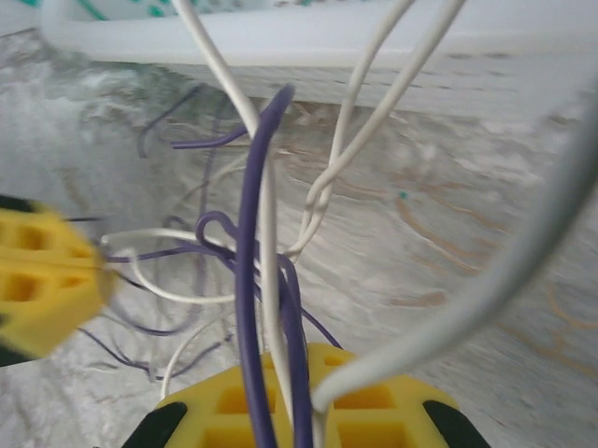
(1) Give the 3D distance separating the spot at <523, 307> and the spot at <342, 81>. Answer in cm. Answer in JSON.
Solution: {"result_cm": 11.6}
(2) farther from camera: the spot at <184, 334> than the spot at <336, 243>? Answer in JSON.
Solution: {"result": true}
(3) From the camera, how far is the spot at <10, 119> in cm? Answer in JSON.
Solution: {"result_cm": 41.3}
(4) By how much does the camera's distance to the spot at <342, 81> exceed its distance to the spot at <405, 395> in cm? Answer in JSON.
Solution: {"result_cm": 8.6}
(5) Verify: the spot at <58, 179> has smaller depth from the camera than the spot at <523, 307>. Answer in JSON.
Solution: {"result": false}
